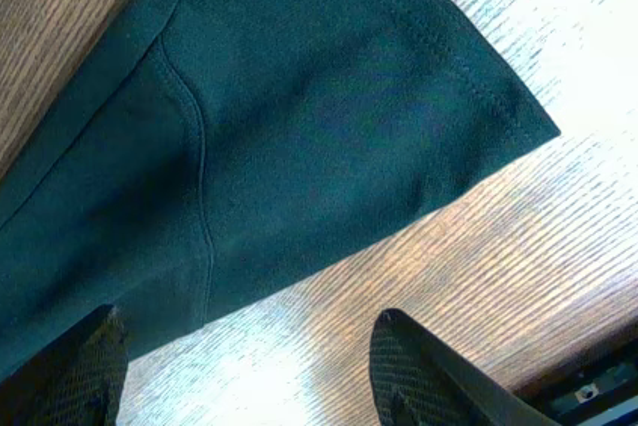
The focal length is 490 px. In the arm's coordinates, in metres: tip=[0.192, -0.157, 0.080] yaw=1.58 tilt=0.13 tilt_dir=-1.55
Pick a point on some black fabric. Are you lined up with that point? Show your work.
Black fabric: at (290, 106)
Spot straight below the gripper: (281, 145)
Offset right in the image: about 0.003 m
Offset up in the image: about 0.015 m
Image right, in the arm's axes = (cos(yaw), sin(yaw)) = (cos(1.58), sin(1.58)) = (-0.009, 1.000)
Image up, in the arm's axes = (-sin(yaw), cos(yaw)) = (-1.000, -0.009)
Move = offset right * image right + offset up * image up = 0.003 * (-0.009, 1.000) + 0.015 * (-1.000, -0.009) = (-0.015, 0.003) m
Target = tip + move = (0.192, -0.157) + (-0.015, 0.003) = (0.177, -0.154) m
Distance to move = sqrt((-0.015)^2 + 0.003^2) = 0.015 m
Lined up (within 0.02 m)? 0.015 < 0.02, so yes
